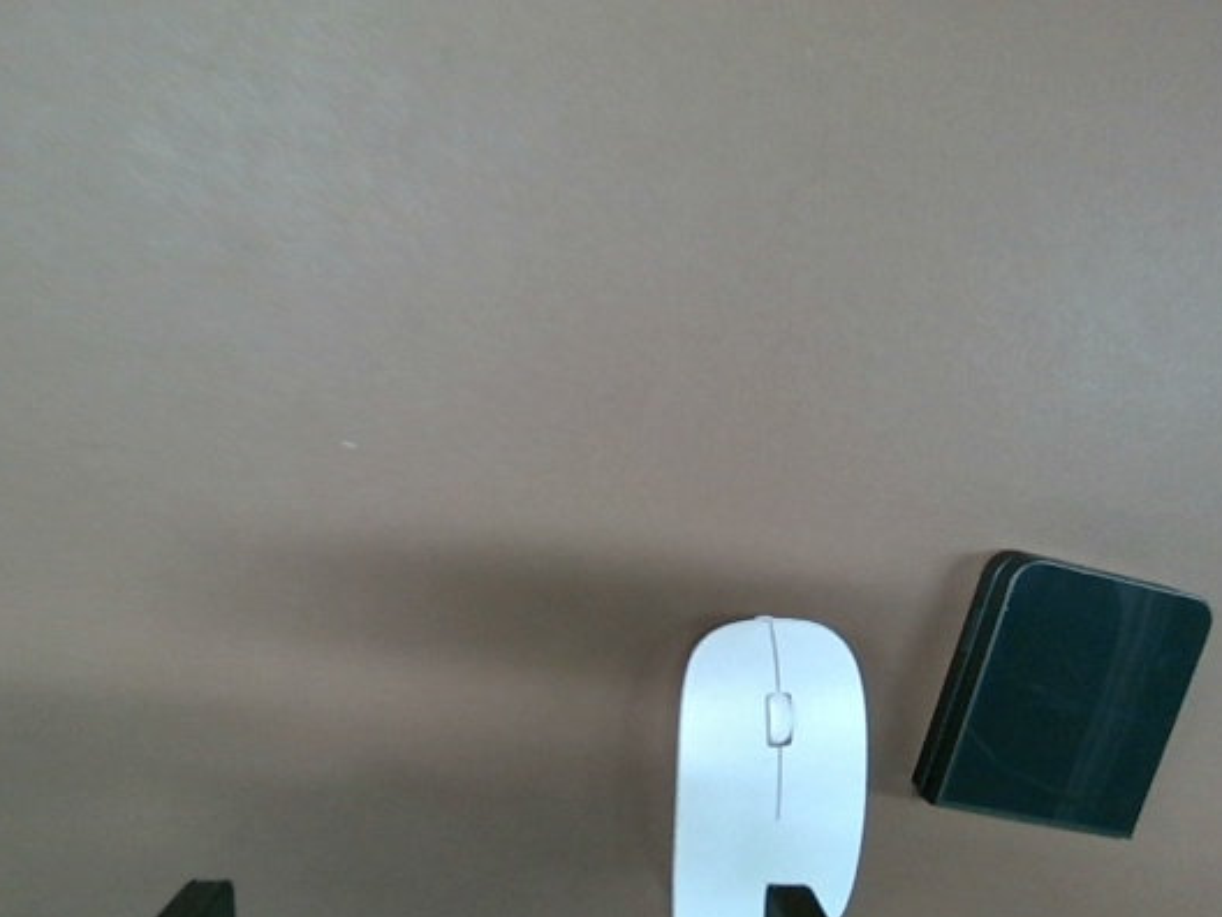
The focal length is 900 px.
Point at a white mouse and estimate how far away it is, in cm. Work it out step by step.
Pixel: (769, 786)
Opposite edges: (676, 784), (863, 791)
Apparent size = √((863 - 676)² + (791 - 784)²) = 187 px
True size ≈ 6.1 cm
Depth = focal length × true size / apparent size = 900 × 6.1 / 187 = 29.4 cm
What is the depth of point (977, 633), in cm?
28.5
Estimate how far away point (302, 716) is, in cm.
26.9
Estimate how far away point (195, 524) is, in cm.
25.2
